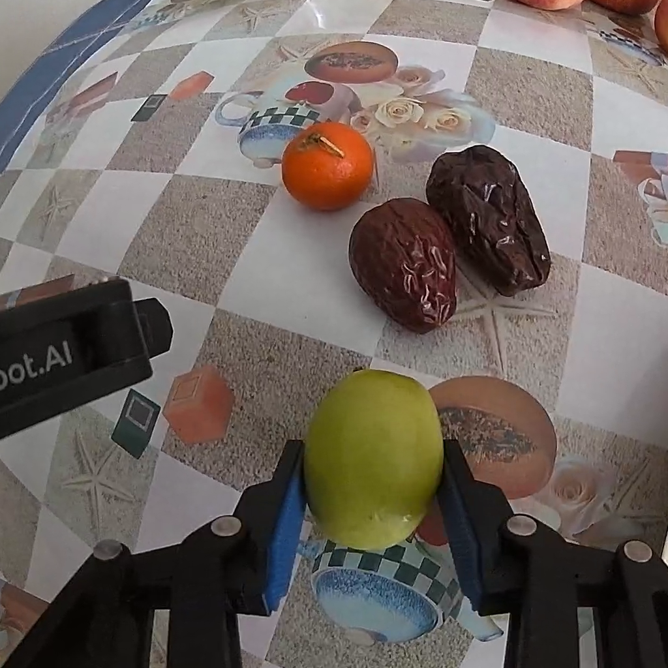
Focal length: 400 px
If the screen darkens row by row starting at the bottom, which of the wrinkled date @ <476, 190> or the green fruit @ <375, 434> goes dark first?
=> The green fruit.
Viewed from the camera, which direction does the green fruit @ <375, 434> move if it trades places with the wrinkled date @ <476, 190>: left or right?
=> Right.
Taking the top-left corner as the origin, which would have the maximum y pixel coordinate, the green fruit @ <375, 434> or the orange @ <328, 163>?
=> The green fruit.
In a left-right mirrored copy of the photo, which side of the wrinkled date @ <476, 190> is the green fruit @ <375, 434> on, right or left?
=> Right.
